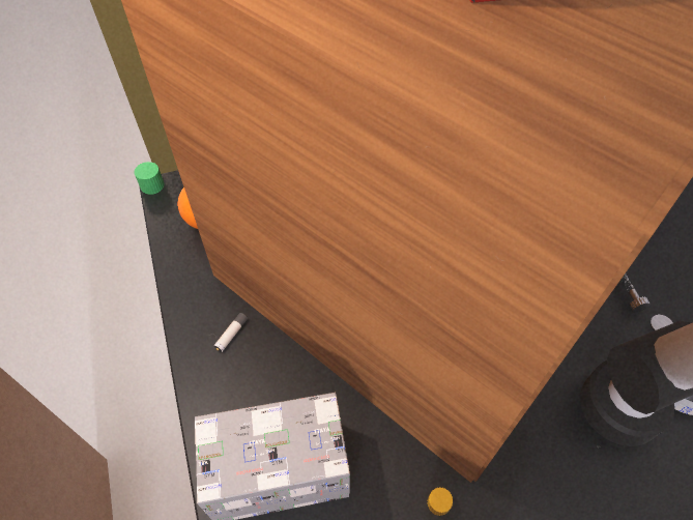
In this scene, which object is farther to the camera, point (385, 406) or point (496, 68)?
point (385, 406)

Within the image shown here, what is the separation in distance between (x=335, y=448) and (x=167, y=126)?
289 mm

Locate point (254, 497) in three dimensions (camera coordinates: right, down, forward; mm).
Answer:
(-72, 187, 464)

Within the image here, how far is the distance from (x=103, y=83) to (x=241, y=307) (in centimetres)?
187.4

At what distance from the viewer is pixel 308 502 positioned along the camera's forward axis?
512 mm

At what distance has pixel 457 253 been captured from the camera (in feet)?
1.03

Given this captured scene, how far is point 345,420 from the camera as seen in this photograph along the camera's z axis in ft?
1.85

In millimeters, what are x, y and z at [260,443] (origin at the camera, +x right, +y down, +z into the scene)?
(-69, 147, 473)

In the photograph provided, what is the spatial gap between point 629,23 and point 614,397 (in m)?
0.35

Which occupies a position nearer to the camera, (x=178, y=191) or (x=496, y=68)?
(x=496, y=68)

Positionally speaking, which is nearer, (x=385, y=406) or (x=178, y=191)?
(x=385, y=406)

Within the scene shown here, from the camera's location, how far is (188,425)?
56.0 centimetres

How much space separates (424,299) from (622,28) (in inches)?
7.38

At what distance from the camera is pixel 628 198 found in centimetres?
23.5

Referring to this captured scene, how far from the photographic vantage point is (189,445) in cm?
54.9

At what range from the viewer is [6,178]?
1.92 m

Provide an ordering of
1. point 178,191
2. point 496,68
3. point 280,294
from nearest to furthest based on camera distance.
point 496,68 → point 280,294 → point 178,191

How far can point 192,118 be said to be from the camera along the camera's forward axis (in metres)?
0.43

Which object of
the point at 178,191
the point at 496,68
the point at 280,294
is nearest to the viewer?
the point at 496,68

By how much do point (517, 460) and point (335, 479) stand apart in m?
0.18

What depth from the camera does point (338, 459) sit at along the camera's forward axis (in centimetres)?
46.6

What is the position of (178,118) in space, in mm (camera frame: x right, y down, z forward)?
(-126, -106, 447)

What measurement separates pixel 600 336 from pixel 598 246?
0.42 m
